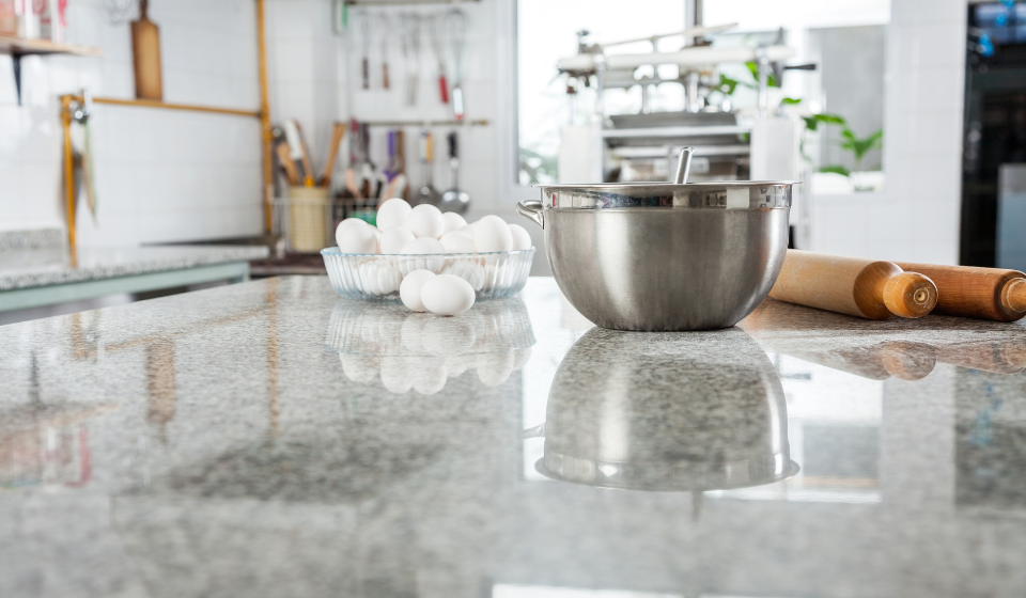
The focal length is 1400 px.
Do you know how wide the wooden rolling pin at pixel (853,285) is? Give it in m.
0.06
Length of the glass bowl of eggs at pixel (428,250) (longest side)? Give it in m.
0.25
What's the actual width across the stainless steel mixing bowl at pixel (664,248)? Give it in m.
0.24
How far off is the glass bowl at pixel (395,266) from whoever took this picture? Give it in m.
1.62
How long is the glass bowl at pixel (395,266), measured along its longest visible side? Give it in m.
0.24
